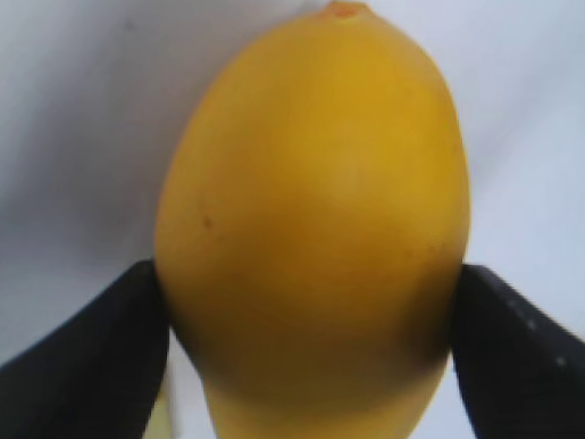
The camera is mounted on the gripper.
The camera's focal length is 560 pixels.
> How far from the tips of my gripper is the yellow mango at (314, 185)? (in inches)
1.6
